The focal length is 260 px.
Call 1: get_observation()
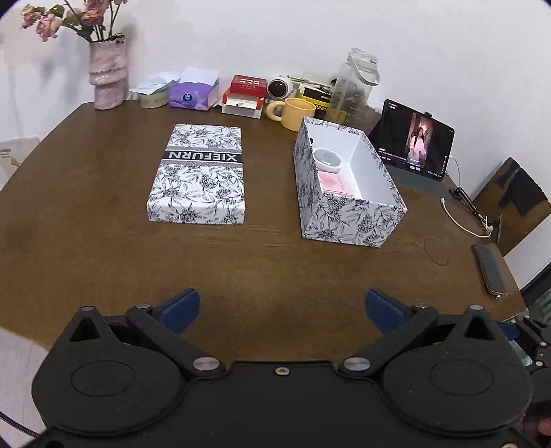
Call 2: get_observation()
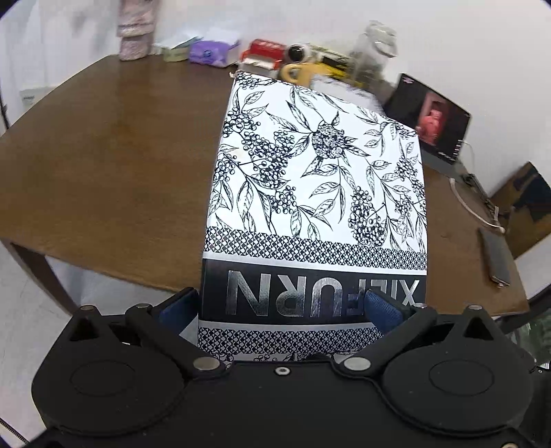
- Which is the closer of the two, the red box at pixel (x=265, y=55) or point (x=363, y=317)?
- Point (x=363, y=317)
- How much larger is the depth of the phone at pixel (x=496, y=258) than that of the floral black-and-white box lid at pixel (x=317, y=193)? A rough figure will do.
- Roughly 0.29 metres
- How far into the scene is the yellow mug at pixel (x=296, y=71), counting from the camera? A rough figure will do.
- Roughly 0.65 metres
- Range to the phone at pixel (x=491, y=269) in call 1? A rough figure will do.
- Roughly 0.48 metres
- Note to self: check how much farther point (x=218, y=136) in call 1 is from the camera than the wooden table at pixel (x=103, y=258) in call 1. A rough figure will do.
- Roughly 0.21 metres
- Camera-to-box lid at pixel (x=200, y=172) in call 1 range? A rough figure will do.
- Roughly 0.43 metres
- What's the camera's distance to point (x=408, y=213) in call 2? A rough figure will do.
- Roughly 0.17 metres
